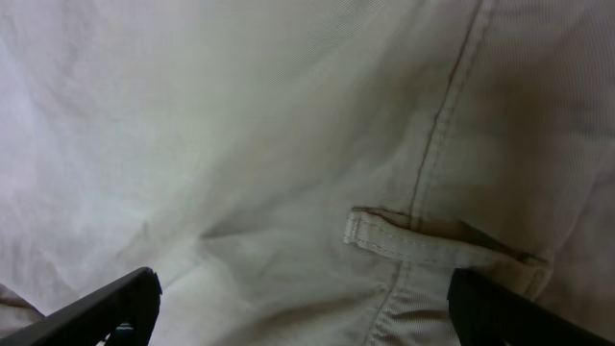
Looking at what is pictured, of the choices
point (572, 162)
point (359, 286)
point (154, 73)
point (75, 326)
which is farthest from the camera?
point (154, 73)

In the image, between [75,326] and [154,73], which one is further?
[154,73]

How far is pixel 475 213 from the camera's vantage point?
95mm

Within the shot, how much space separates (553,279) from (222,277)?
0.118 m

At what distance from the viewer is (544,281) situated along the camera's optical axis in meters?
0.087

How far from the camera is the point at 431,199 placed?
0.098 m

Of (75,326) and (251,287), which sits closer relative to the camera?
(75,326)

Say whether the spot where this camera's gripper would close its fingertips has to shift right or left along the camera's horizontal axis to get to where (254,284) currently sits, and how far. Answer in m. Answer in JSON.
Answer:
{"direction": "left", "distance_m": 0.021}

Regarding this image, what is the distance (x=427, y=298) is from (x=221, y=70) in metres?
0.113

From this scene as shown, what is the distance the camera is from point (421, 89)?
0.094m

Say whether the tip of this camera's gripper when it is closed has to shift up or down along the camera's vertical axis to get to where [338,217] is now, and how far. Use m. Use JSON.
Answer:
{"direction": "up", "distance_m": 0.018}

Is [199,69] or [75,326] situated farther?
[199,69]

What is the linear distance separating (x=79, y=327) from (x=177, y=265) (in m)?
0.089

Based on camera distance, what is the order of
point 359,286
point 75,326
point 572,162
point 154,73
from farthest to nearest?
point 154,73, point 359,286, point 572,162, point 75,326

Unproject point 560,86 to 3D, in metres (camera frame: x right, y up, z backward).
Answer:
(0.068, 0.023, -0.082)

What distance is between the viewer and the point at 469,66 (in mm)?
89

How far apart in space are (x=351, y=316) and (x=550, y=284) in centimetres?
6.3

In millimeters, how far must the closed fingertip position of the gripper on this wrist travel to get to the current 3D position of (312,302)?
31

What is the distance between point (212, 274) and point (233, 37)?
100 mm

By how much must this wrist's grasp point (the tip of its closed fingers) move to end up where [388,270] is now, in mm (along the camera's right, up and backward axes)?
(29, 2, -10)

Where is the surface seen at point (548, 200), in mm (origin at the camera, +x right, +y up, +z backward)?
(68, -8, -86)

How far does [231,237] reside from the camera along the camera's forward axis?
13.1 centimetres

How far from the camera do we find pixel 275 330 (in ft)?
0.429

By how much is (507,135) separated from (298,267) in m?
0.083

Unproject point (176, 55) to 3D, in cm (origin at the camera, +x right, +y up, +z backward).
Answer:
(-5.5, 5.0, -13.4)

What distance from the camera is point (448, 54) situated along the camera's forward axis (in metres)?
0.090

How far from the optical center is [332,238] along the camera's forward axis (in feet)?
0.370
